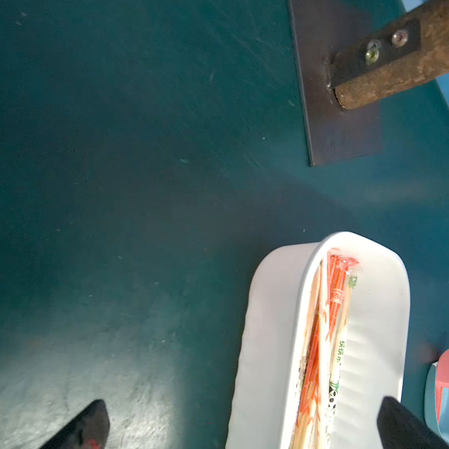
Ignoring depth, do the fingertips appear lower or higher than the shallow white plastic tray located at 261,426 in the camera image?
higher
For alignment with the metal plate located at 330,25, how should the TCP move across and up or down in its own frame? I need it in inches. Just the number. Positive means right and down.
[+3.2, -5.6]
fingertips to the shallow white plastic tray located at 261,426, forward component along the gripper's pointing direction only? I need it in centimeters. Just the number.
3.4
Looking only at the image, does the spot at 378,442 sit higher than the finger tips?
no
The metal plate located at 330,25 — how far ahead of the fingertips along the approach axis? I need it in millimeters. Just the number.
251
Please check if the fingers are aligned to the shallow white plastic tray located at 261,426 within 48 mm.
no
